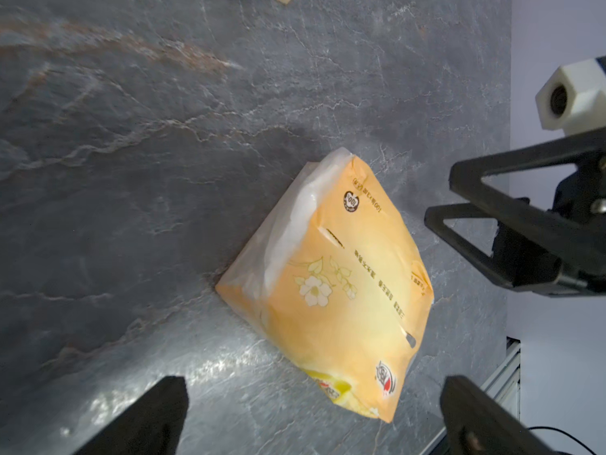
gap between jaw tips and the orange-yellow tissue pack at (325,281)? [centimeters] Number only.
4.6
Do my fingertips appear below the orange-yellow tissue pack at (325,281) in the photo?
yes
